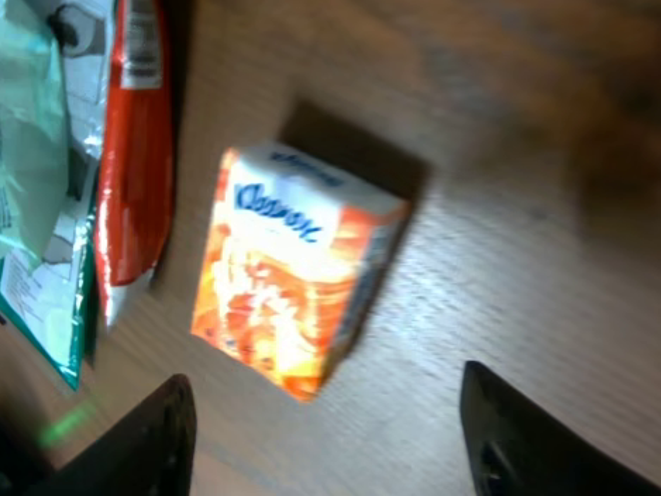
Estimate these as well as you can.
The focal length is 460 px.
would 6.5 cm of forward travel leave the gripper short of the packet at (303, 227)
No

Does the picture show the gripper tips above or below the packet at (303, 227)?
Below

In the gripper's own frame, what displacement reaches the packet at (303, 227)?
Left 0.4 cm, up 2.1 cm, forward 4.7 cm

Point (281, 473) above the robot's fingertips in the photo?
No

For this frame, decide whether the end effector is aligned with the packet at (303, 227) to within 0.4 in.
No

